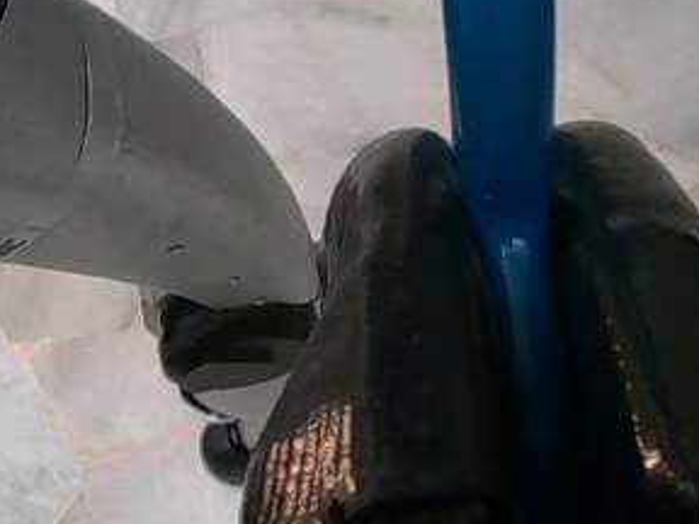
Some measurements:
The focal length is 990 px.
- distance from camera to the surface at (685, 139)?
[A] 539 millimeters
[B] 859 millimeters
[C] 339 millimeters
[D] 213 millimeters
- [B] 859 millimeters
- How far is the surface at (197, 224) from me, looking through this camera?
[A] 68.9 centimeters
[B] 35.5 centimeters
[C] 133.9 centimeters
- [B] 35.5 centimeters
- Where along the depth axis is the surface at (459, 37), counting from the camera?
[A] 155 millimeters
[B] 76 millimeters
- [B] 76 millimeters
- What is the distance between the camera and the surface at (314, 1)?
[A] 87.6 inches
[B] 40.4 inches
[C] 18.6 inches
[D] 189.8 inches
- [B] 40.4 inches
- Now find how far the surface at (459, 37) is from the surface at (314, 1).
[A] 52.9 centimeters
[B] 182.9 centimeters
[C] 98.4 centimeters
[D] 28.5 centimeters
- [C] 98.4 centimeters
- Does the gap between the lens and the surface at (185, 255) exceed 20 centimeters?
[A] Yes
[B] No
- [A] Yes
